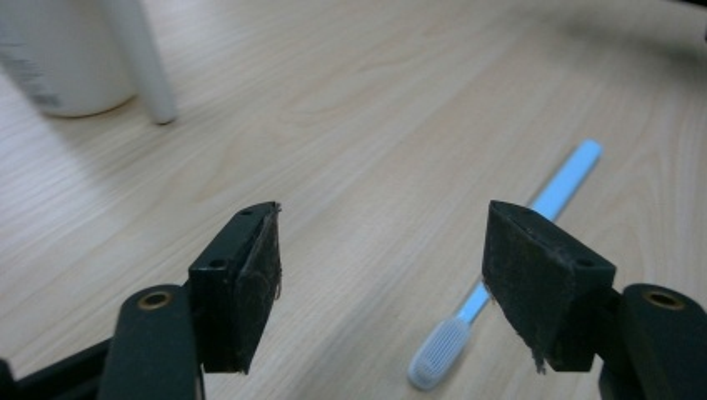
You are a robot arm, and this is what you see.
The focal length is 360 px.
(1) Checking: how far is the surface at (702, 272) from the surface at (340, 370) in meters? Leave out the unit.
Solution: 0.178
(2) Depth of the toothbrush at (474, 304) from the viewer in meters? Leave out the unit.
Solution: 0.155
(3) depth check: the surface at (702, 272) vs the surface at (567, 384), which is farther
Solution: surface at (702, 272)
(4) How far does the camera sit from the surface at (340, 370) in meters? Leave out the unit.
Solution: 0.135
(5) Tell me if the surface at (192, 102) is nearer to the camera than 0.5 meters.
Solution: Yes.
